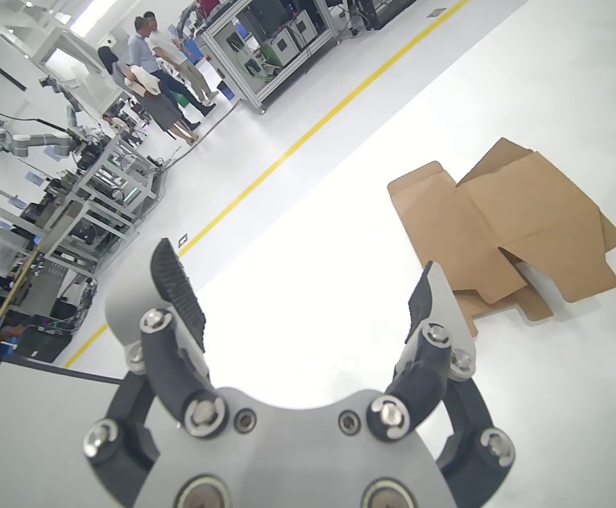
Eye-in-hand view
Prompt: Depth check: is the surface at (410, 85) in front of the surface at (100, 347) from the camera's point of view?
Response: Yes

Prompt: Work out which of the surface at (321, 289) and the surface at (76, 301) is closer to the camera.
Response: It's the surface at (321, 289).

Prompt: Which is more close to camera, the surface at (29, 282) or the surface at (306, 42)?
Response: The surface at (306, 42), I think.

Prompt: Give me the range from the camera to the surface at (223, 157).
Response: 2.70 meters from the camera.

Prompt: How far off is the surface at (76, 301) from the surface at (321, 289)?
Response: Looks like 4.53 meters.

